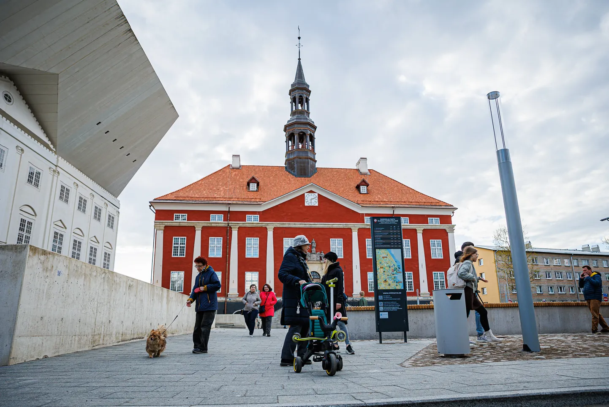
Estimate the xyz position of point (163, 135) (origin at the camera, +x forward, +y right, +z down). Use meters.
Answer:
(33.03, -10.90, -5.25)

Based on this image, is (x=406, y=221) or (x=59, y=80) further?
(x=406, y=221)

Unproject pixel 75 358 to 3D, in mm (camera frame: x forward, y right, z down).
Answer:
(7855, -4210, 2842)

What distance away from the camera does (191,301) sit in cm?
906

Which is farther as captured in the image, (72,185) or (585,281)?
(72,185)

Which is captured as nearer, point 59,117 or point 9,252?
point 9,252

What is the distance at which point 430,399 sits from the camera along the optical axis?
12.2 ft

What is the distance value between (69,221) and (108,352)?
23.6 m

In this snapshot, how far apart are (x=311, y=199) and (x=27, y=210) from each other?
23.8 metres

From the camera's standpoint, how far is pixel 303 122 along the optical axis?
45.4 meters

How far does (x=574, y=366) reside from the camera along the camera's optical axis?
18.1 feet

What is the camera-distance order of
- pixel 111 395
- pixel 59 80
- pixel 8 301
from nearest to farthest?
pixel 111 395, pixel 8 301, pixel 59 80

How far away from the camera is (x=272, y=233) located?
4022cm

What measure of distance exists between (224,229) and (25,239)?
17.6 m

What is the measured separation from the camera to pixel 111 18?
19.8 metres

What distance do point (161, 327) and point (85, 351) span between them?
78.6 inches

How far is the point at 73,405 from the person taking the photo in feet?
12.3

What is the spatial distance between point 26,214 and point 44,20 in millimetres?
11324

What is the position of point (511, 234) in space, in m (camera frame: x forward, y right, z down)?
(8.17, 3.96, 0.59)

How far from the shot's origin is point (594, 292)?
37.9 ft

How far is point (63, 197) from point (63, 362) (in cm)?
2432

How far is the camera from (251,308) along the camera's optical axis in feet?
54.6

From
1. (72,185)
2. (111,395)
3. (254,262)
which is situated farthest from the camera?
(254,262)
